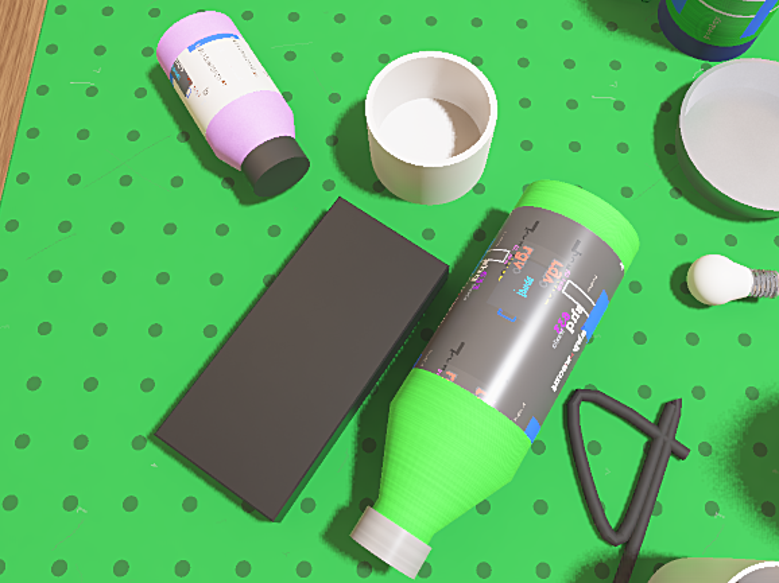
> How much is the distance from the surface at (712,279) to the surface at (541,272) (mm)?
Approximately 93 mm
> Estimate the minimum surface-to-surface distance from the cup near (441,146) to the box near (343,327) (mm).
Approximately 23 mm
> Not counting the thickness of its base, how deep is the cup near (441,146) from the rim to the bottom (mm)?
Approximately 38 mm
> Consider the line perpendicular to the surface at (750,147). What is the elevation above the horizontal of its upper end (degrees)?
Approximately 90°
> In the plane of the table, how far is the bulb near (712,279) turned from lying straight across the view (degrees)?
Approximately 5°
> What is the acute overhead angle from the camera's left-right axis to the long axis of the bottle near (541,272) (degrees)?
Approximately 57°
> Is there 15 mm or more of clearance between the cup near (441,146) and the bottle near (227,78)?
Yes
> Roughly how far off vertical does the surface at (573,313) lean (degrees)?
Approximately 55°
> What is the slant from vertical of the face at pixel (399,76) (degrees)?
Approximately 1°
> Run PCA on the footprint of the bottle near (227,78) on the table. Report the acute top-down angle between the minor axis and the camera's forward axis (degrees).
Approximately 58°
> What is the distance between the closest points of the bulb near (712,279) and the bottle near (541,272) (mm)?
Approximately 31 mm
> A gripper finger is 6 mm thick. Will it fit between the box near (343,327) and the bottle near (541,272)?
Yes
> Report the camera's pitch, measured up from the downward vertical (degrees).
Approximately 16°
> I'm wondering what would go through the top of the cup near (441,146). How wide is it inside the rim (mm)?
Approximately 55 mm
